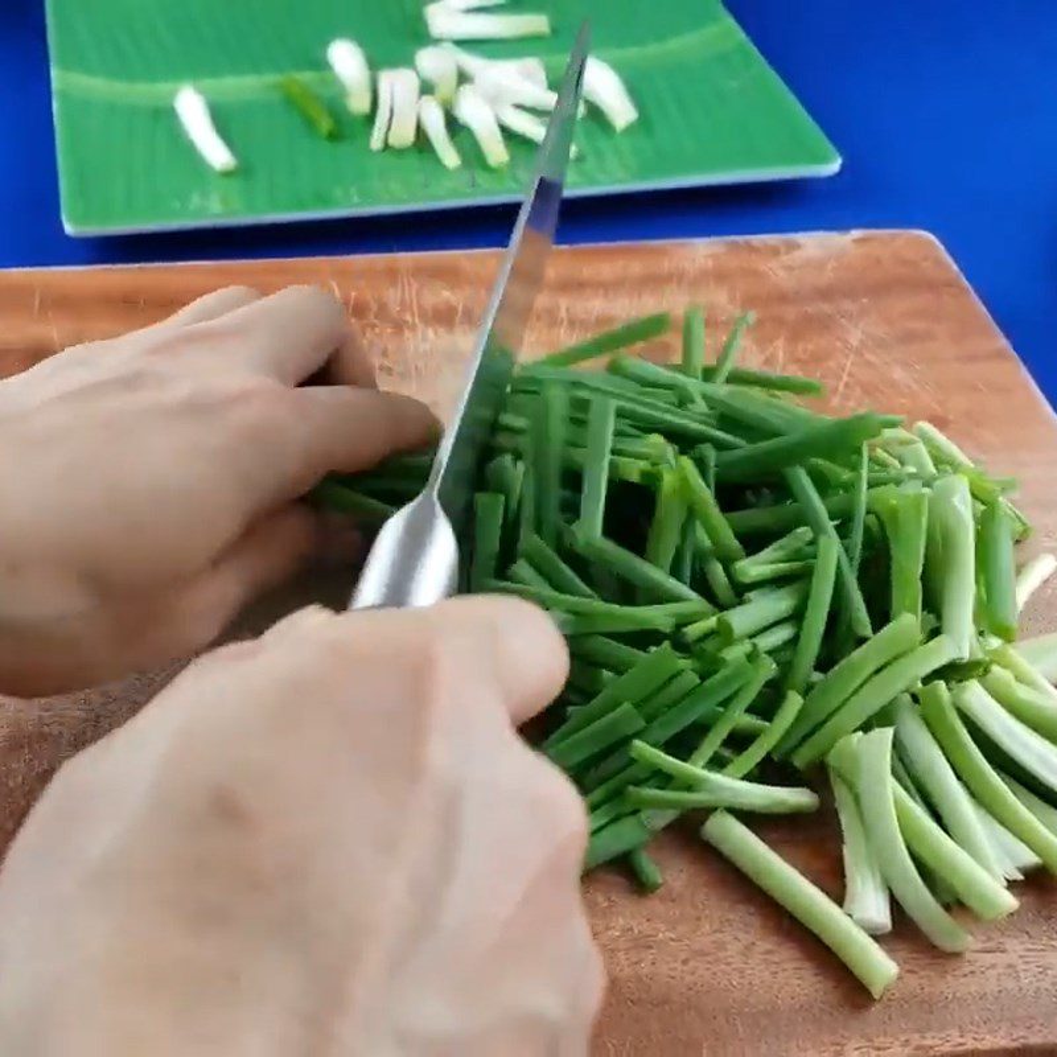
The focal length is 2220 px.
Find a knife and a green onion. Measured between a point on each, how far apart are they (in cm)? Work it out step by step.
Knife: pixel (484, 391), depth ≈ 57.1 cm
Green onion: pixel (895, 843), depth ≈ 54.7 cm
Gap in the image plane ≈ 15.2 cm
Depth gap = 57.1 - 54.7 = 2.4 cm
Straight-line distance = √(gap in the image plane² + depth gap²) = √(15.2² + 2.4²) = 15.4 cm
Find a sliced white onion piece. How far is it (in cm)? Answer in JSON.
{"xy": [505, 64], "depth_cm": 87.1}
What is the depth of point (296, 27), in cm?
88.7
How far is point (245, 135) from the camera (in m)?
0.81
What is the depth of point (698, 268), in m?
0.74
